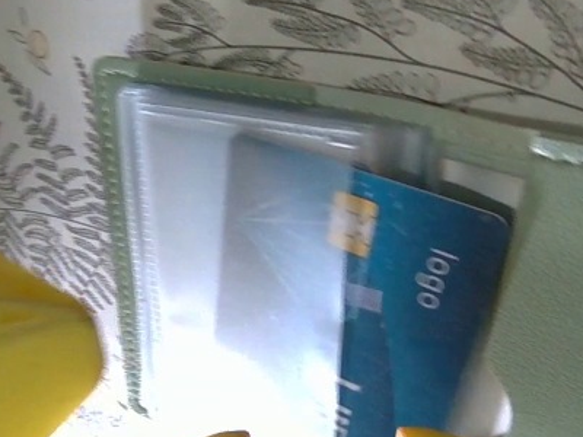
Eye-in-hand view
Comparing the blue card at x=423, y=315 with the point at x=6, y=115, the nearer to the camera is the blue card at x=423, y=315.
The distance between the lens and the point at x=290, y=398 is 134 mm.
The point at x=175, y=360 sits 165 mm from the camera.
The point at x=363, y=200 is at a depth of 103 mm.
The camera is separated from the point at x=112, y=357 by 186 mm.
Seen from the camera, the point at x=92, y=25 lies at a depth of 144 mm.
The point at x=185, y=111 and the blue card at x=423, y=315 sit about 72 mm from each other.
